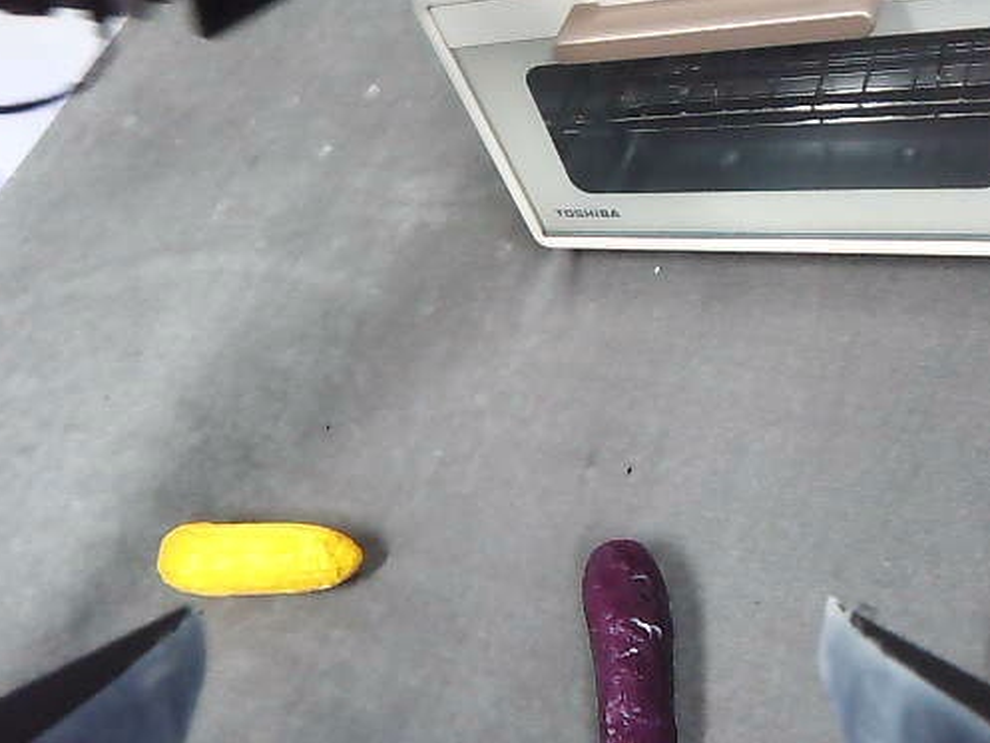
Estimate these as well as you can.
To bring the eggplant horizontally closer to the handle, is moving it rightward in the image the wrong way?
No.
If a pointer moved straight across the picture from right to left, would it pass the handle before the eggplant?
Yes.
